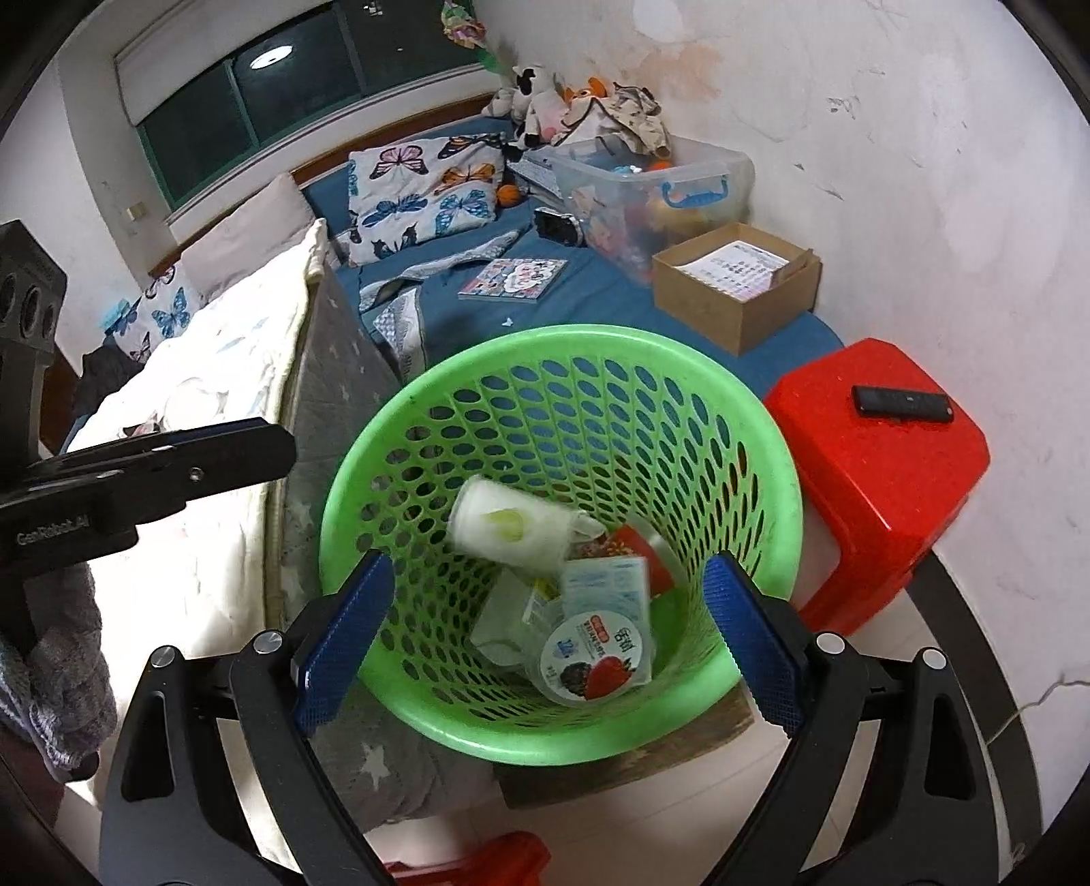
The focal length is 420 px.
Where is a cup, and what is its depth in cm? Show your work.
Location: (501, 524)
Edges: (453, 508), (570, 548)
Span in pixels = √((570 − 453)² + (548 − 508)²) = 124 px
Physical span ≈ 9.4 cm
Depth = focal length × physical span ÷ span in pixels = 420 × 9.4 ÷ 124 = 31.8 cm
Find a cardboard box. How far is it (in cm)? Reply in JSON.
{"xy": [736, 324], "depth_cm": 58.3}
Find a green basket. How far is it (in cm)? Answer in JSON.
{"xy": [603, 420], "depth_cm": 33.5}
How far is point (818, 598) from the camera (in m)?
0.440
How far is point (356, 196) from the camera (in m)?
1.238
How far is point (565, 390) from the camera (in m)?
0.323
